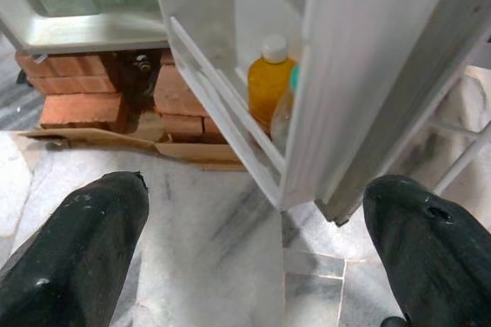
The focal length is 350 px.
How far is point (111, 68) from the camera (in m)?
0.824
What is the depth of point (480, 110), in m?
0.850
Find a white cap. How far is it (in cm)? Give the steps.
Pixel: (274, 46)
Edge pixels: (274, 34), (274, 63)
Apparent size = 63 - 34 = 29 px
Physical size ≈ 3.2 cm
Distance = focal length · physical size / apparent size = 350 · 3.2 / 29 = 38.6 cm
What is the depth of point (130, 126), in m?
0.875
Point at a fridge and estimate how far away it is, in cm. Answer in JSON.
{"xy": [381, 36], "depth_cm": 23.3}
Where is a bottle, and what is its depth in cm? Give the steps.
Pixel: (269, 70)
Edge pixels: (248, 75), (286, 88)
Apparent size = √((286 - 248)² + (88 - 75)²) = 40 px
Physical size ≈ 4.7 cm
Distance = focal length · physical size / apparent size = 350 · 4.7 / 40 = 41.1 cm
